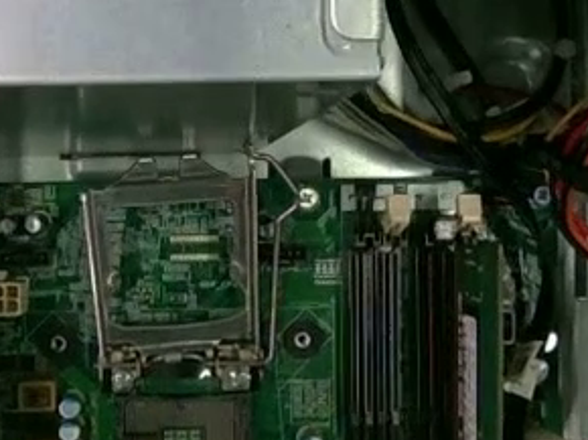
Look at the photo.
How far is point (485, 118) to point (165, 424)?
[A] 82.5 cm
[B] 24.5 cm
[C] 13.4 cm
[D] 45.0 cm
[C] 13.4 cm

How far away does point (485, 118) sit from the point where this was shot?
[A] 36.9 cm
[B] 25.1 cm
[B] 25.1 cm

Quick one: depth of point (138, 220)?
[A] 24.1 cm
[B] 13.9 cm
[A] 24.1 cm

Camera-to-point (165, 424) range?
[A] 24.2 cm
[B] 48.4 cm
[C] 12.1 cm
[A] 24.2 cm

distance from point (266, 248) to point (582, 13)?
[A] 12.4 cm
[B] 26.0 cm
[A] 12.4 cm

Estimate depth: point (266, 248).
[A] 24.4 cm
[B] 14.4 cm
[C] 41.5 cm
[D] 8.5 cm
[A] 24.4 cm

